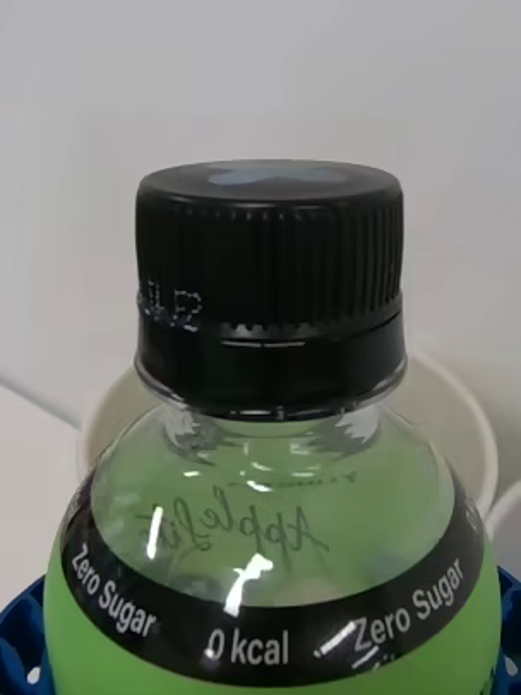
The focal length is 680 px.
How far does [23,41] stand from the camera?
0.45m

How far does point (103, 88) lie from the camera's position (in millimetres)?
428

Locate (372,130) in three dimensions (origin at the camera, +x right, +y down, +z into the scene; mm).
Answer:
(56, -109, 336)

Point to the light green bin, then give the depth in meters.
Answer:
(467,421), 0.351 meters

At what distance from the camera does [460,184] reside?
32.1 centimetres

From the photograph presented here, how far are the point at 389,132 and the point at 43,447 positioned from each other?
0.47 metres

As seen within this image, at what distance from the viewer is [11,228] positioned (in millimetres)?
574

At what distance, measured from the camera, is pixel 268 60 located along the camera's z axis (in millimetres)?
352

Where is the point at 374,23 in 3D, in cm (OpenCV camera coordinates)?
(5.3, -15.3, 31.2)

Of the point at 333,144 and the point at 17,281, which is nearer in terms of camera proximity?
the point at 333,144

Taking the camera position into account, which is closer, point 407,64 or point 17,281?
point 407,64

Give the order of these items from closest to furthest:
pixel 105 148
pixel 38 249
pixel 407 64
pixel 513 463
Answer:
pixel 407 64 → pixel 513 463 → pixel 105 148 → pixel 38 249

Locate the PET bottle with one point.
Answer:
(266, 606)

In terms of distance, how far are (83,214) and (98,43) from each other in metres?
0.13

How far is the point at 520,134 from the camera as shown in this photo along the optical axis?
29.8 cm

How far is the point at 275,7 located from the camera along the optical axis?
1.104 feet

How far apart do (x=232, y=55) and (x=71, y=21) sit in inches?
4.93

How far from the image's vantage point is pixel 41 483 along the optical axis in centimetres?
61.3

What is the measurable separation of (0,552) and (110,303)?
22.1 centimetres
